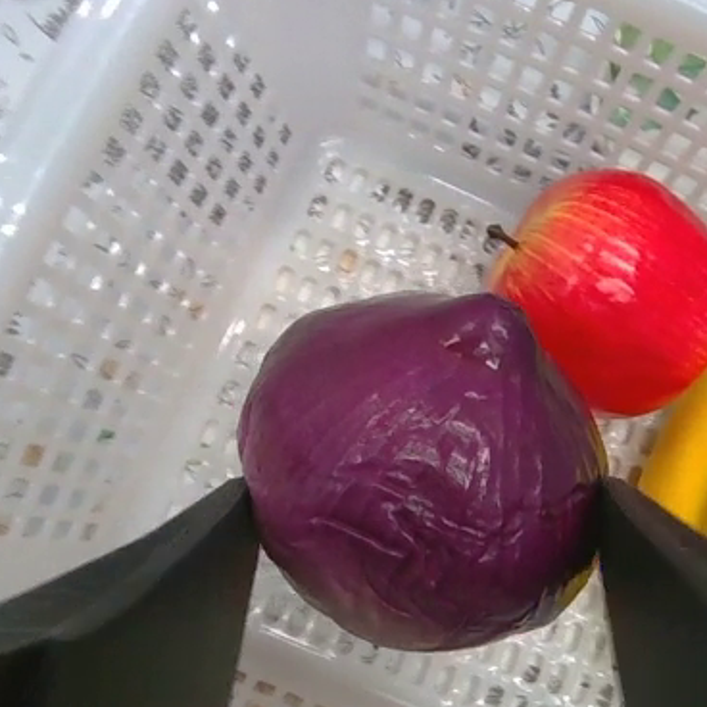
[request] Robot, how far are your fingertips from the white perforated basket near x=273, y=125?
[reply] 17.3cm
